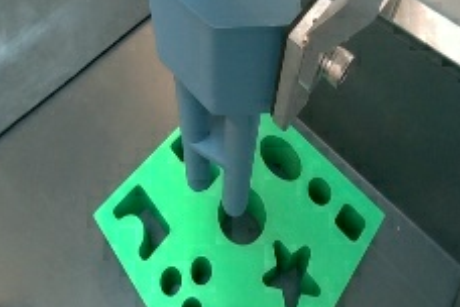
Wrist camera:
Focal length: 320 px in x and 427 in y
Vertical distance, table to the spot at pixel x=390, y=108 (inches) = 3.7
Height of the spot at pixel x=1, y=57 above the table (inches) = 2.2
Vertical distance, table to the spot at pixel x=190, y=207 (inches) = 1.9
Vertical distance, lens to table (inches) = 14.7
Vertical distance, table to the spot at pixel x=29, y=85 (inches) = 0.8
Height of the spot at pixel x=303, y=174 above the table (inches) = 1.9
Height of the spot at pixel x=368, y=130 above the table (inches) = 2.2
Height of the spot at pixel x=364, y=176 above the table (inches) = 0.0
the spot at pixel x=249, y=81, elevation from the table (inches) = 10.8
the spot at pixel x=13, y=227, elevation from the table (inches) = 0.0
